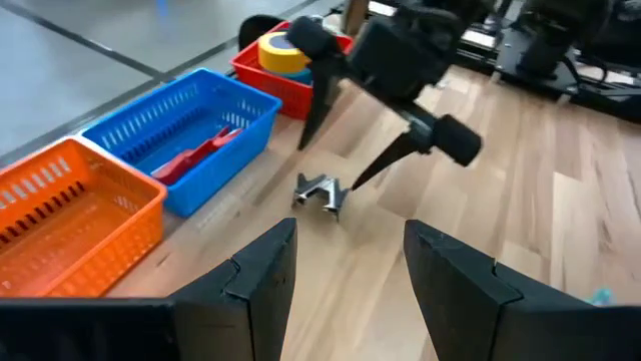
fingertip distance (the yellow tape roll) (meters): 0.315
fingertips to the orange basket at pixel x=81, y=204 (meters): 0.284
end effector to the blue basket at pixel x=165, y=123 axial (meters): 0.248
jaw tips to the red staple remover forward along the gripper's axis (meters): 0.203
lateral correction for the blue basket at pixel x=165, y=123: left
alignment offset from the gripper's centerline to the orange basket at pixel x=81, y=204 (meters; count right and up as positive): -0.224, -0.059
